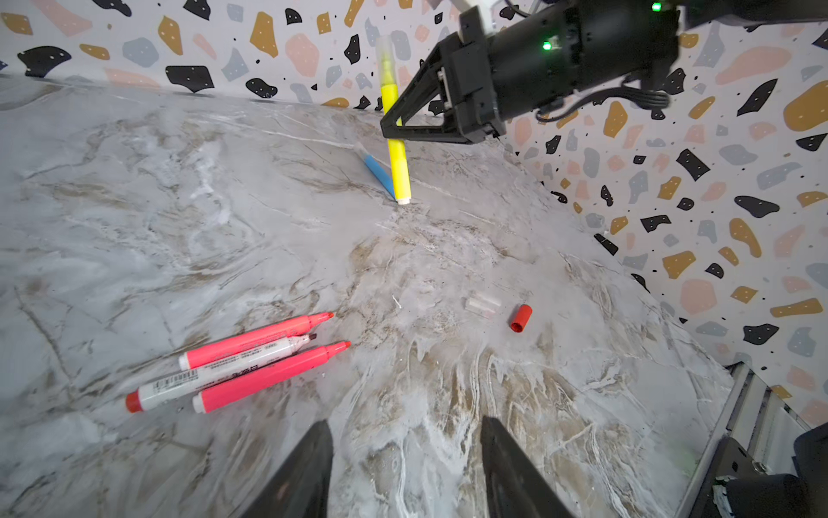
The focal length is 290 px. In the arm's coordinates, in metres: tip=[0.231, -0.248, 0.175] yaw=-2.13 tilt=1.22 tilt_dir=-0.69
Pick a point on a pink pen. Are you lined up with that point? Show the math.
Pink pen: pixel (222, 394)
Going straight down, the gripper lands at: (328, 505)
Offset right in the picture ~ -0.089 m
Offset up in the picture ~ 0.058 m
Picture right, in the arm's axes = (cos(yaw), sin(yaw)) = (cos(-2.13), sin(-2.13)) = (-0.531, -0.848)
Picture up, in the arm's axes = (-sin(yaw), cos(yaw)) = (0.848, -0.531)
Move = offset right * picture right + offset up * picture up = -0.089 * (-0.531, -0.848) + 0.058 * (0.848, -0.531) = (0.096, 0.045) m
Goal = tip + move = (0.231, -0.248) + (0.096, 0.045) = (0.327, -0.203) m
Distance to move = sqrt(0.096**2 + 0.045**2) = 0.106 m
Lined up (within 0.02 m)? 0.106 >= 0.02, so no
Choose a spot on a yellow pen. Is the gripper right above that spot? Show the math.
Yellow pen: pixel (403, 197)
Going straight down, the gripper lands at: (328, 505)
Offset right in the picture ~ 0.022 m
Offset up in the picture ~ 0.236 m
Picture right, in the arm's axes = (cos(yaw), sin(yaw)) = (cos(-2.13), sin(-2.13)) = (-0.531, -0.848)
Picture up, in the arm's axes = (-sin(yaw), cos(yaw)) = (0.848, -0.531)
Move = offset right * picture right + offset up * picture up = 0.022 * (-0.531, -0.848) + 0.236 * (0.848, -0.531) = (0.188, -0.144) m
Goal = tip + move = (0.231, -0.248) + (0.188, -0.144) = (0.419, -0.392) m
Distance to move = sqrt(0.188**2 + (-0.144)**2) = 0.237 m
Lined up (within 0.02 m)? 0.237 >= 0.02, so no
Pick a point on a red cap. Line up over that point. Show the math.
Red cap: pixel (524, 311)
Going straight down, the gripper lands at: (328, 505)
Offset right in the picture ~ 0.216 m
Offset up in the picture ~ 0.193 m
Picture right, in the arm's axes = (cos(yaw), sin(yaw)) = (cos(-2.13), sin(-2.13)) = (-0.531, -0.848)
Picture up, in the arm's axes = (-sin(yaw), cos(yaw)) = (0.848, -0.531)
Move = offset right * picture right + offset up * picture up = 0.216 * (-0.531, -0.848) + 0.193 * (0.848, -0.531) = (0.049, -0.286) m
Goal = tip + move = (0.231, -0.248) + (0.049, -0.286) = (0.280, -0.534) m
Distance to move = sqrt(0.049**2 + (-0.286)**2) = 0.290 m
Already lined up (within 0.02 m)? 0.290 >= 0.02, so no
